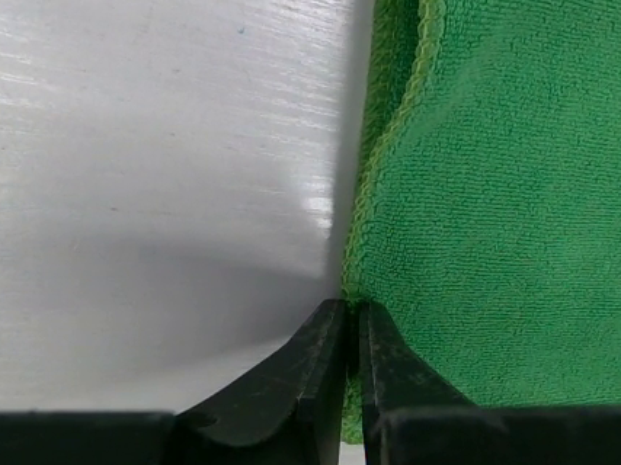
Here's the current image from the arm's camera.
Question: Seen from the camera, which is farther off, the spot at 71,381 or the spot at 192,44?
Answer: The spot at 71,381

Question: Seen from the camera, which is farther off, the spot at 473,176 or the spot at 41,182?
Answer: The spot at 473,176

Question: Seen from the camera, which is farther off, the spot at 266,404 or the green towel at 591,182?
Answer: The green towel at 591,182

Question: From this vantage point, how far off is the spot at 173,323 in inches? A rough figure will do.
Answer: 5 inches

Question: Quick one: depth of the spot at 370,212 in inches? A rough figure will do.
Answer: 5 inches

